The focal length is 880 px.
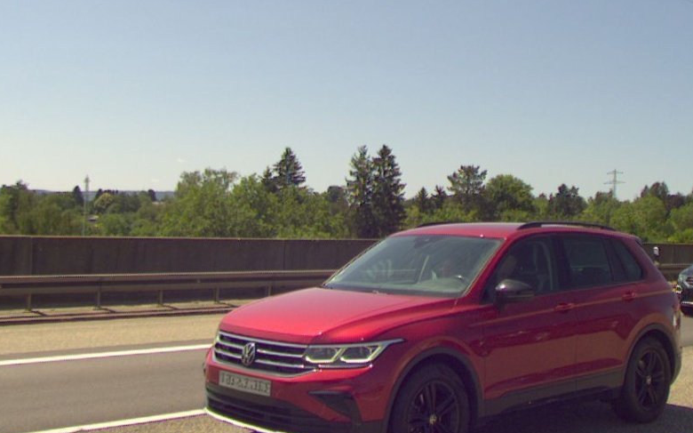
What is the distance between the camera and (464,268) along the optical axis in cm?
757

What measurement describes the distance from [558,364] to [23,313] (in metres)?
11.3

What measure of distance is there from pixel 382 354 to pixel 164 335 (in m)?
8.30

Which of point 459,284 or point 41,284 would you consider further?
point 41,284

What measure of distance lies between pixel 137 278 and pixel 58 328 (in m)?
2.65

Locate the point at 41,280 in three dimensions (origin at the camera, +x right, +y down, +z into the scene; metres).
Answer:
(-5.37, 1.09, 15.34)

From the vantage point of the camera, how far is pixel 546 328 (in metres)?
6.36

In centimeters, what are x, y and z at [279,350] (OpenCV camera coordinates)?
(-45, 85, 576)

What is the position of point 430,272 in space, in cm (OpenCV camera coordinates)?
(74, 48, 789)

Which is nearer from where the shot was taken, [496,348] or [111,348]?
[496,348]

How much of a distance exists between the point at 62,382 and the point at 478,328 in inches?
191

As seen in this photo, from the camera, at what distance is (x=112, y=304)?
1698 centimetres

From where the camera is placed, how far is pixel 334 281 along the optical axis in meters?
7.28

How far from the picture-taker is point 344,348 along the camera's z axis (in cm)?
560

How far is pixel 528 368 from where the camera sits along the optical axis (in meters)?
6.23

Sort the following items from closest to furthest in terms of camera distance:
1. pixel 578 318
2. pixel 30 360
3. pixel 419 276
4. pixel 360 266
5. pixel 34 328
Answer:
pixel 578 318 → pixel 360 266 → pixel 419 276 → pixel 30 360 → pixel 34 328

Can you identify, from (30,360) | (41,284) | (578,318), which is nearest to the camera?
(578,318)

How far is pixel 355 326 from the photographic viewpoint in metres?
5.54

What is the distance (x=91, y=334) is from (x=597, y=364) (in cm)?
867

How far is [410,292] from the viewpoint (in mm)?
6110

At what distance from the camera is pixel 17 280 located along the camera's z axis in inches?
593

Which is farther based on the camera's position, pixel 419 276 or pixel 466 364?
pixel 419 276

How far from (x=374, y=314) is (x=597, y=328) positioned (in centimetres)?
213
